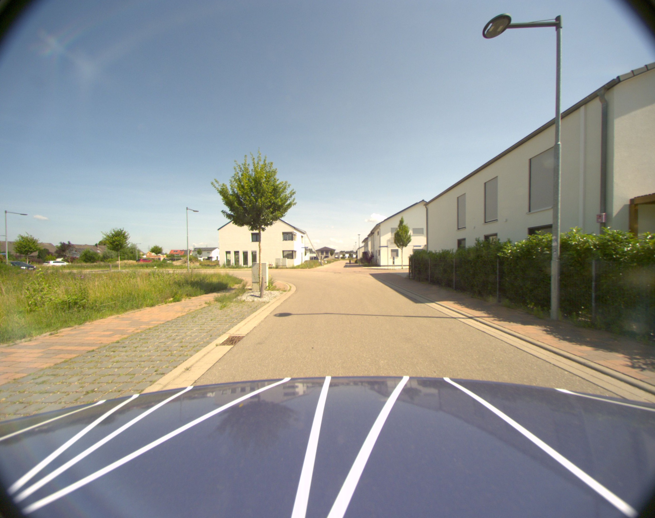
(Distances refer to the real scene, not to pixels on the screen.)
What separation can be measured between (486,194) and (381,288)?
719 centimetres

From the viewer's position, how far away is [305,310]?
7617mm

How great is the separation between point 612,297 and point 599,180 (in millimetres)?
4480

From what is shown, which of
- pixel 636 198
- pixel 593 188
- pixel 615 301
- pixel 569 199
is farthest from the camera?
pixel 569 199

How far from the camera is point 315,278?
20033mm

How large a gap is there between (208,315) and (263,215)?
460 centimetres

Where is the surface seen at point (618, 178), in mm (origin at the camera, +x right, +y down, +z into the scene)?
(7663, -2176, 6080)

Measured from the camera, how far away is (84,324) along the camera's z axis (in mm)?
5557

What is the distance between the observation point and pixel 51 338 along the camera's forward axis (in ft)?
15.8

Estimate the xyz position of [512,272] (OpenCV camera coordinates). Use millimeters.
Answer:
(5243, 322, 6557)

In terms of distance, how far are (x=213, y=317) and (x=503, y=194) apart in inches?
500

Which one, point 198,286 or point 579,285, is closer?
point 579,285

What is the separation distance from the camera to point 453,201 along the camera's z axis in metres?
15.2

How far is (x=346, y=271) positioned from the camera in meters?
25.9

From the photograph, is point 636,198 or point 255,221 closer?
point 636,198

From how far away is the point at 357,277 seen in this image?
64.4ft

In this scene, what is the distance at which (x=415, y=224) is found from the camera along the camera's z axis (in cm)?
3236

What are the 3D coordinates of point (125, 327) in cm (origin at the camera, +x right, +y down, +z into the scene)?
(-508, 163, 574)

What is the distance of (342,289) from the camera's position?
40.8 feet

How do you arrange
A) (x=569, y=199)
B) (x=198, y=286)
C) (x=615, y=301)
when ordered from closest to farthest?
1. (x=615, y=301)
2. (x=569, y=199)
3. (x=198, y=286)

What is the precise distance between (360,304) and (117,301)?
7.74 m

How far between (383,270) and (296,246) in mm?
14833

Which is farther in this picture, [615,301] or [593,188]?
[593,188]
